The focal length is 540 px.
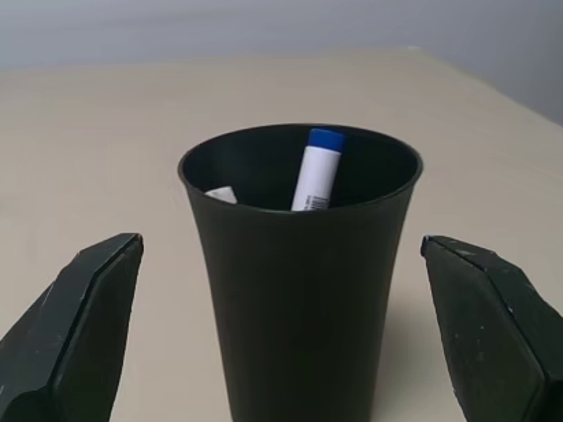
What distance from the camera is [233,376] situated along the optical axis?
0.724 ft

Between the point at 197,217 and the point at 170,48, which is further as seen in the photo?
the point at 170,48

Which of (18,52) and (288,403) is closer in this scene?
(288,403)

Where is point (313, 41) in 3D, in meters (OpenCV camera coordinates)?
(0.084, -0.462, 1.497)

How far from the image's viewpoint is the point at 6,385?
0.258ft

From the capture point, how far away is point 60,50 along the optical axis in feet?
4.63

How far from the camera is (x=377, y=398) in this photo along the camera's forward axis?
250 millimetres

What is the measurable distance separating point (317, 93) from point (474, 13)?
3.152ft

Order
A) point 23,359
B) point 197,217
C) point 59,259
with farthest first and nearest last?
point 59,259, point 197,217, point 23,359

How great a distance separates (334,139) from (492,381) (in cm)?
14.3

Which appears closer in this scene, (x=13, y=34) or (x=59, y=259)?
(x=59, y=259)

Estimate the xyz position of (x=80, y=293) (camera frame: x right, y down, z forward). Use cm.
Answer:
(-3.8, 1.6, 10.0)

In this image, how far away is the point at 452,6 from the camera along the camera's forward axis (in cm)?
150.7

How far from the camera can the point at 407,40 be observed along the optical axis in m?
1.53

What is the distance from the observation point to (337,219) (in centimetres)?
17.3

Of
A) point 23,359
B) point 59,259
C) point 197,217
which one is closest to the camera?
point 23,359

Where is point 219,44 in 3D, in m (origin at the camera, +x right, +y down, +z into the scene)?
(-0.168, -0.452, 1.465)

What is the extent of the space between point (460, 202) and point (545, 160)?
13.4 centimetres

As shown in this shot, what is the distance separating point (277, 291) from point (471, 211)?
0.28 metres

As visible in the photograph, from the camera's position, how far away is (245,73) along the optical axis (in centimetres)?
92.6

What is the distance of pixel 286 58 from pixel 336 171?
0.85 m

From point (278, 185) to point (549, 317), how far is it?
15.5cm

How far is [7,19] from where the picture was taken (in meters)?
1.36
